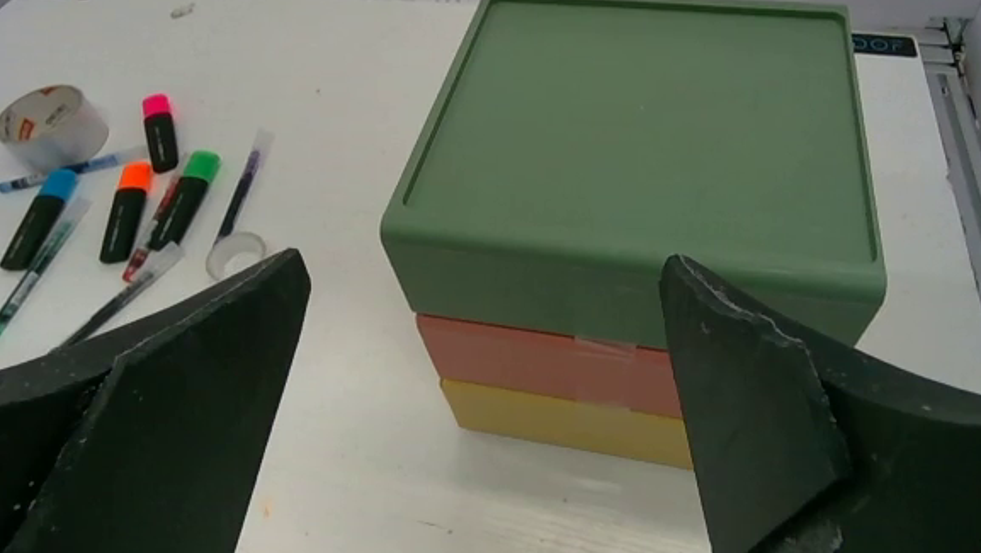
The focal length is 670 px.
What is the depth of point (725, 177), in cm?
27.8
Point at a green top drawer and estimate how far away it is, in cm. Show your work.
Location: (606, 135)
Opposite edges: (411, 158), (869, 183)
Apparent size = √((869 - 411)² + (183 - 158)²) = 459 px
Real size ≈ 19.4 cm
Depth = focal length · real size / apparent size = 670 · 19.4 / 459 = 28.3 cm
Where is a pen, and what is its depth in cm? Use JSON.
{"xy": [70, 218], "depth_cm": 60.6}
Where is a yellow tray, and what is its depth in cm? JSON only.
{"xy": [609, 431], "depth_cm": 39.7}
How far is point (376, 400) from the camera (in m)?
0.465
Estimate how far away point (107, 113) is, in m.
0.700
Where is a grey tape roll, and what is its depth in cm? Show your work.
Location: (51, 126)
Opposite edges: (16, 157), (89, 102)
Apparent size = √((89 - 16)² + (157 - 102)²) = 91 px
Real size ≈ 8.3 cm
Depth = focal length · real size / apparent size = 670 · 8.3 / 91 = 61.1 cm
